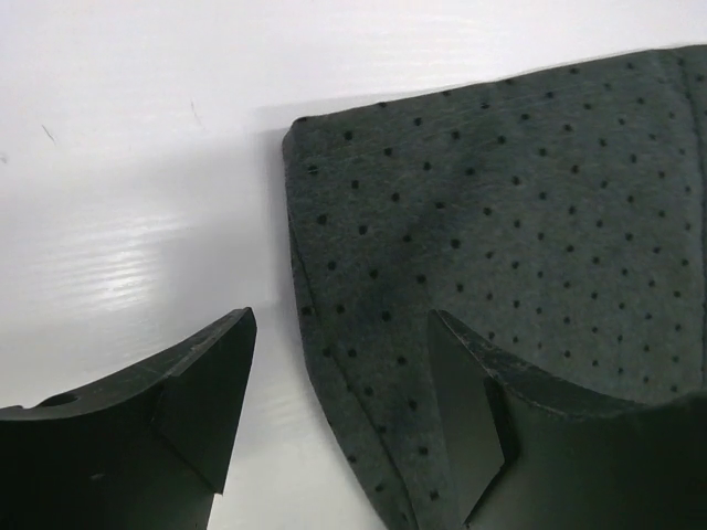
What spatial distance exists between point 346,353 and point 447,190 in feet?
0.315

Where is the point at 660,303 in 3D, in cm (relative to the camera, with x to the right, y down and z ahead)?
(18.9, 2.0, 26.6)

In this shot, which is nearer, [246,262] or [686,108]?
[246,262]

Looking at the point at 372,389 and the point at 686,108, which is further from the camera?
the point at 686,108

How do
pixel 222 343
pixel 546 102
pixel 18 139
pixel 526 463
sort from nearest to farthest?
pixel 526 463
pixel 222 343
pixel 18 139
pixel 546 102

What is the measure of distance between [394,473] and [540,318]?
11.6 centimetres

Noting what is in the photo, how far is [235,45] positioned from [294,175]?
65 millimetres

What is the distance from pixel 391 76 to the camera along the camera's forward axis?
0.709 feet

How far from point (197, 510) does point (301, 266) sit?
0.384 ft

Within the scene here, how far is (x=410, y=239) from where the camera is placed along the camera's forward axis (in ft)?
0.699

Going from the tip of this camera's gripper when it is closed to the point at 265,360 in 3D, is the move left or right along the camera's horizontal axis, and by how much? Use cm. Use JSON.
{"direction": "left", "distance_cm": 3.8}

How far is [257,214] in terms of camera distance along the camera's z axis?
201 millimetres

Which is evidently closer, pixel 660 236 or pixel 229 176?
pixel 229 176

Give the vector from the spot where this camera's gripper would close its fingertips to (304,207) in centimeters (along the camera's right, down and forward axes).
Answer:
(-1.8, -4.5, 4.7)

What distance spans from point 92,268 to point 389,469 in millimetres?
170

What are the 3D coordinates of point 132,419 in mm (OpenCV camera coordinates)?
(-37, 24, 71)

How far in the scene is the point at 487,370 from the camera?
9.0cm

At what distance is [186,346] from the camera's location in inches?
4.24

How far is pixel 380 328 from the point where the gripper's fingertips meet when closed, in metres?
0.066

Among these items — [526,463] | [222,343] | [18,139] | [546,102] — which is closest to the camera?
[526,463]

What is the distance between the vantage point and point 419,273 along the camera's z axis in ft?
0.705

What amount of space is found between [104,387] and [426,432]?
0.570ft

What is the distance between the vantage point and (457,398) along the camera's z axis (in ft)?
0.354

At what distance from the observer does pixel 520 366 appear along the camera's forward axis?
9.3cm

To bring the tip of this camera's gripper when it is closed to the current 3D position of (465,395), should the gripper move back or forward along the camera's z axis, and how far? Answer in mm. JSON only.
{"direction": "back", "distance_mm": 49}

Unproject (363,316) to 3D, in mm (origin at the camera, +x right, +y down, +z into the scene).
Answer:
(4, 22, 209)

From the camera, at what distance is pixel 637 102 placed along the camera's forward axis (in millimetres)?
256
